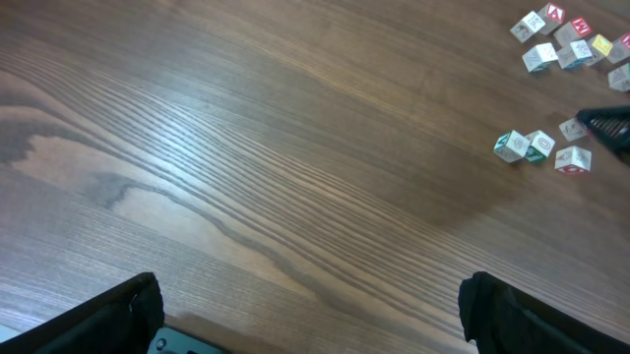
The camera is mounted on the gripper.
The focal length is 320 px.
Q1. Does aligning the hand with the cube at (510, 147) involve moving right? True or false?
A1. true

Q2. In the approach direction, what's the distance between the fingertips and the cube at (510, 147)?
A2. ~0.340 meters

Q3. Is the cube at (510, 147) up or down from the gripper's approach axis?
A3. down

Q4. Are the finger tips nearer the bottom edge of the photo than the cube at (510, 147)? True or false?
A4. true

